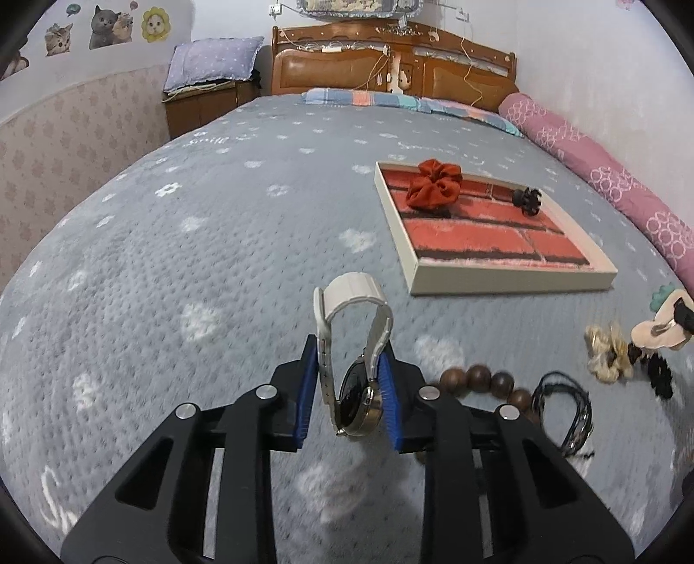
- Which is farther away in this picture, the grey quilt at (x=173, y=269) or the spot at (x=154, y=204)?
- the spot at (x=154, y=204)
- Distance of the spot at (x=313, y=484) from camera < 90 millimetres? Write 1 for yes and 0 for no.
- 0
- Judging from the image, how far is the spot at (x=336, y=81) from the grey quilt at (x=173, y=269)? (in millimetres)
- approximately 1721 millimetres
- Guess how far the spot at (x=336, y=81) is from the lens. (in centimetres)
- approximately 140.3 centimetres
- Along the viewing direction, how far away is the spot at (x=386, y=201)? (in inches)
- approximately 11.9 inches
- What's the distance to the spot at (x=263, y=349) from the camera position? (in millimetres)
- approximately 178 millimetres
